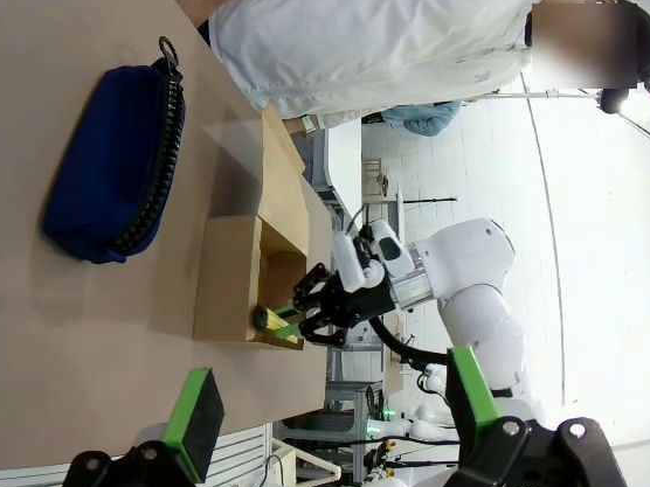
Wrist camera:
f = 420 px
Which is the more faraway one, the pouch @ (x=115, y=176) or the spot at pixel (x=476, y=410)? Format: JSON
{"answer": "pouch @ (x=115, y=176)"}
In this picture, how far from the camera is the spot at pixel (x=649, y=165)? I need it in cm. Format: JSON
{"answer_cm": 377.7}
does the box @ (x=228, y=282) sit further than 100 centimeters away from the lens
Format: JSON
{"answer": false}
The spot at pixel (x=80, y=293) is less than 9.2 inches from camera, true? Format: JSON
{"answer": false}
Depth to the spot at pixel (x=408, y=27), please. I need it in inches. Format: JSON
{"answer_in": 26.9}
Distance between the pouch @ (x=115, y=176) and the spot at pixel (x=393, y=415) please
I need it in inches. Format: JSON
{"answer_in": 126.2}
